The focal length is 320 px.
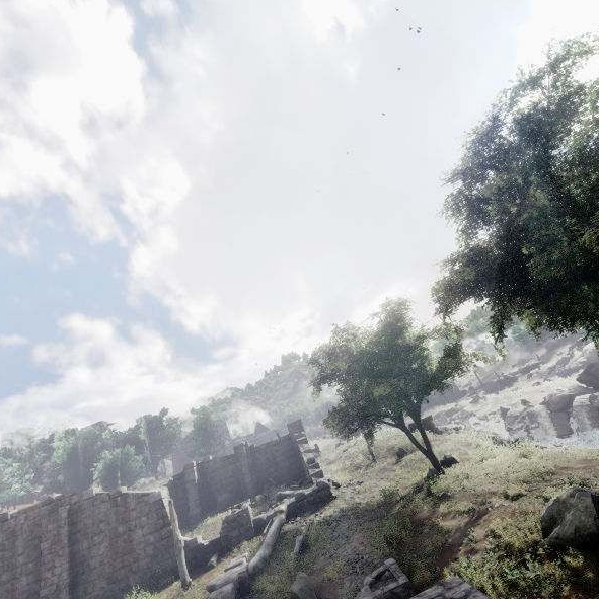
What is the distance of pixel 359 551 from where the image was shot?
12323mm

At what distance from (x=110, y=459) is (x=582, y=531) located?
168ft

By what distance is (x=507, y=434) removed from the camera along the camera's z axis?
146 ft

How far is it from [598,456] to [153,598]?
66.6 feet

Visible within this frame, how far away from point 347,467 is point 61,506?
20.4m

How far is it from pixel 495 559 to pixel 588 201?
972cm

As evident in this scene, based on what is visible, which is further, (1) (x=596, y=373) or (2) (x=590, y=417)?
(1) (x=596, y=373)

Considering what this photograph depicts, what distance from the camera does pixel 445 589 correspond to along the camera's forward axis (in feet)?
18.6

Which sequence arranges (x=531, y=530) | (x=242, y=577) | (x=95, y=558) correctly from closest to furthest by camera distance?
(x=531, y=530)
(x=242, y=577)
(x=95, y=558)

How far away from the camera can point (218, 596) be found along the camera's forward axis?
36.8ft

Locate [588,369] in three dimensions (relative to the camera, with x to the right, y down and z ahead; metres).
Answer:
(37.70, 9.15, 42.78)

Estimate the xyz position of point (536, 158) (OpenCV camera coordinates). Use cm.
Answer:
(733, -435, 996)

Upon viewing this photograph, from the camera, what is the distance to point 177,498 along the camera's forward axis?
1052 inches

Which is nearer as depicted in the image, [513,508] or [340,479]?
[513,508]

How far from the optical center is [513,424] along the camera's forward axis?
46.5 meters

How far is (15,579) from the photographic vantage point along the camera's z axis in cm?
1692

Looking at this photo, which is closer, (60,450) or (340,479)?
(340,479)

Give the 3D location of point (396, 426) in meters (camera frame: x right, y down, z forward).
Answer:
(5.41, 7.06, 18.26)

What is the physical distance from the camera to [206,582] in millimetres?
14702

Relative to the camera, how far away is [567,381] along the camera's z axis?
56682 millimetres

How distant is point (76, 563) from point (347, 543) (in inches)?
578

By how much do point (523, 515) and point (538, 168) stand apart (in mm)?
10813

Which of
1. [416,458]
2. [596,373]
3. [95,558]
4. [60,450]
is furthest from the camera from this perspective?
[60,450]
